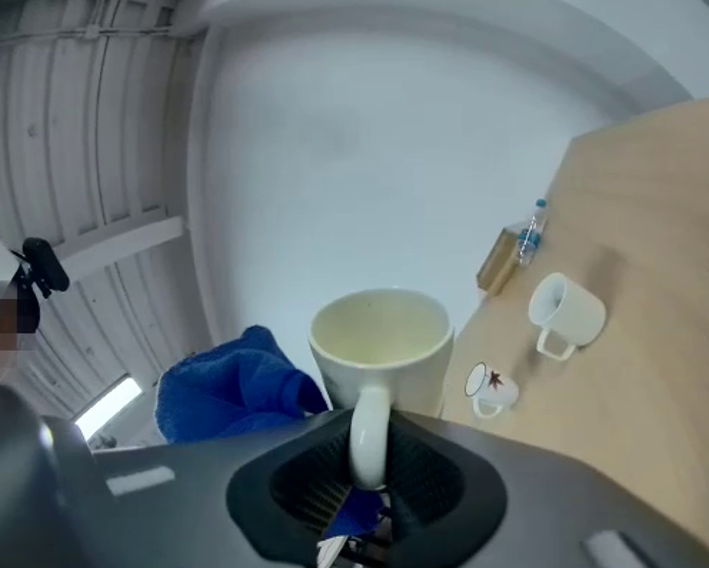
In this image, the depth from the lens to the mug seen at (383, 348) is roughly 131 mm.
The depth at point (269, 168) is 1038 mm.
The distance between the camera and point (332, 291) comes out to 1173 mm.
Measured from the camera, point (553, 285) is 256 mm away.
